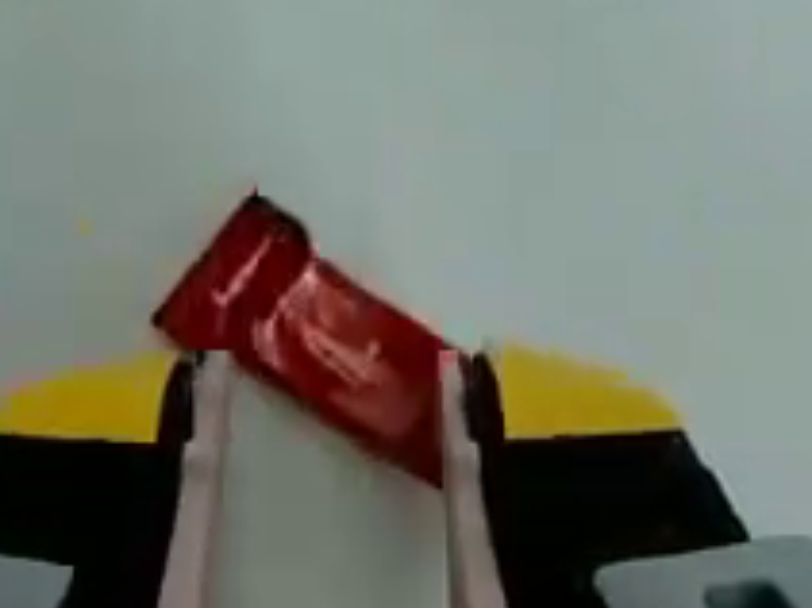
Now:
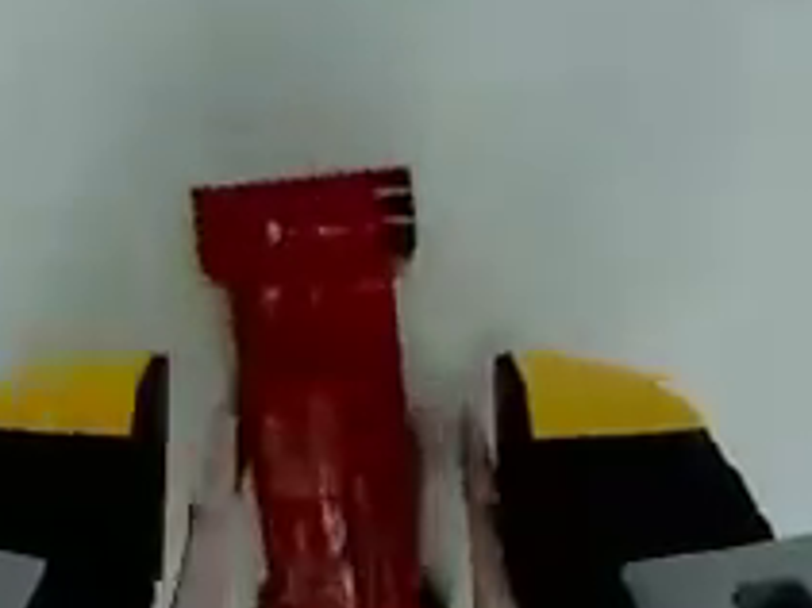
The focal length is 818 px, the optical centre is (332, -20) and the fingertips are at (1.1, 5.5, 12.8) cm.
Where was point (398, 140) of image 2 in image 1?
[243, 182]
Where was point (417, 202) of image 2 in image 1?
[284, 214]
